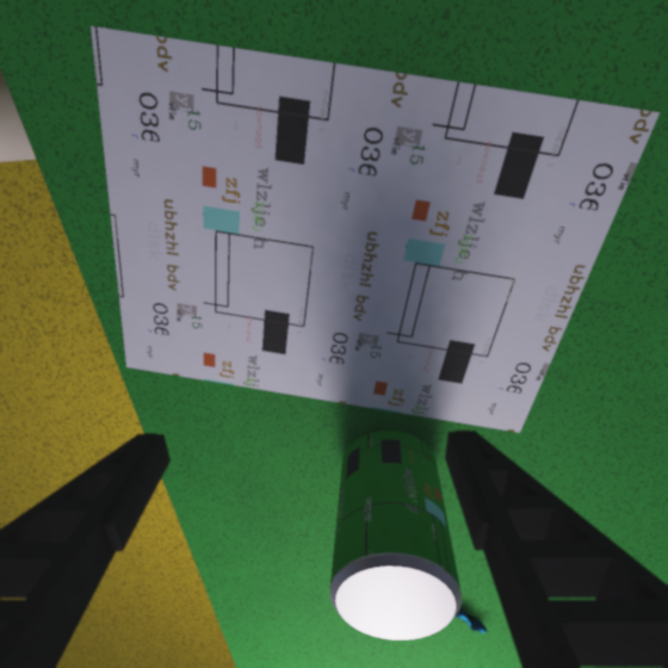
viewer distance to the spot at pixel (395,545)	0.221 m
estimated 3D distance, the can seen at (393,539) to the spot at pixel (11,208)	1.175 m
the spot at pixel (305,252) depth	0.257 m
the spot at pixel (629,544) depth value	0.343 m
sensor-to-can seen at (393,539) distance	0.224 m
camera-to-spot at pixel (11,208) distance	0.977 m
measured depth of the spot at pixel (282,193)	0.243 m
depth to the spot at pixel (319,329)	0.280 m
